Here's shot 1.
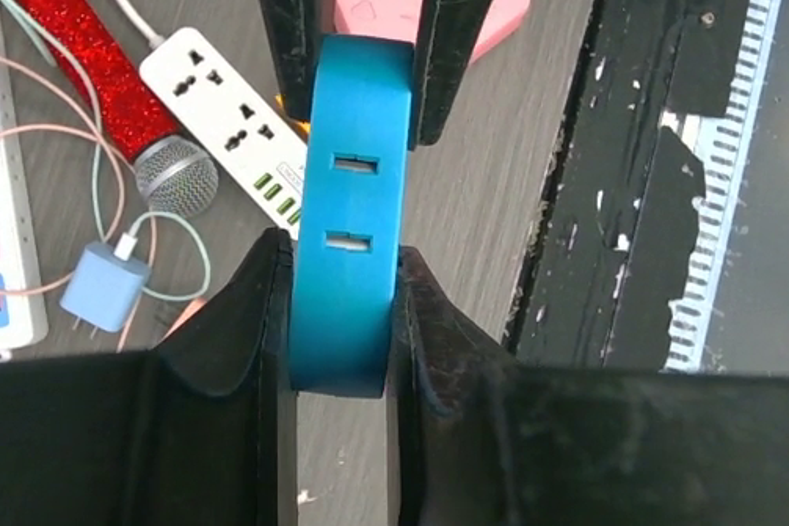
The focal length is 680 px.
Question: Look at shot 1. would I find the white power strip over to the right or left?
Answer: left

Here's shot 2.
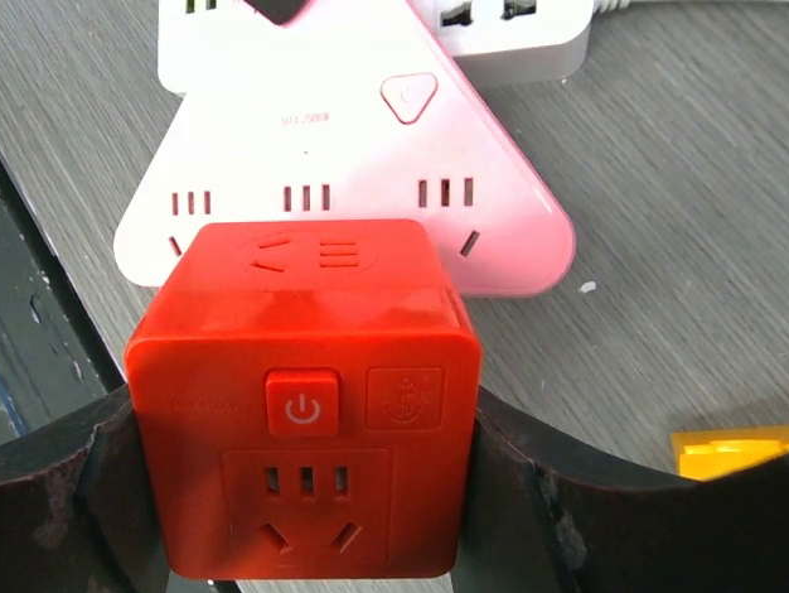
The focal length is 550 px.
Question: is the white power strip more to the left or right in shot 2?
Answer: right

